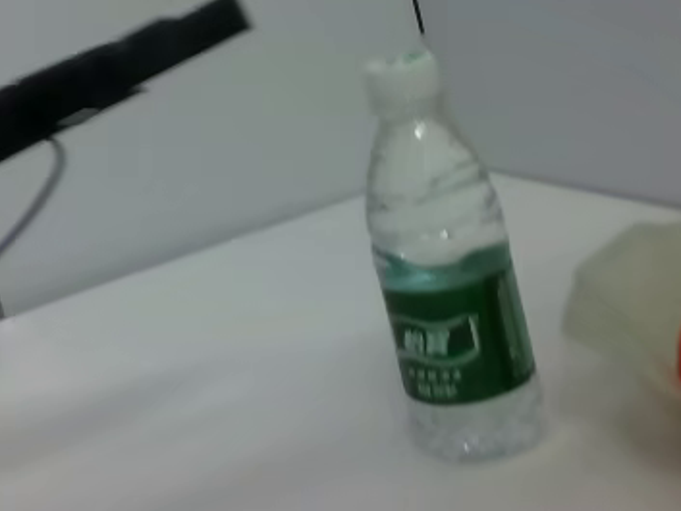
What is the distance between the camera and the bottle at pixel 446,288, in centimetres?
Depth: 49.6 centimetres.
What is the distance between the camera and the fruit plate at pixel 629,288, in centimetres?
Depth: 55.6 centimetres.
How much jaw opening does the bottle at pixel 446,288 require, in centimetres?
About 5.9 centimetres across.
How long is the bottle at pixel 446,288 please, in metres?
0.180 metres end to end.
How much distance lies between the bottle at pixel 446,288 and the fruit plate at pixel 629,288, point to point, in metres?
Around 0.113 metres.
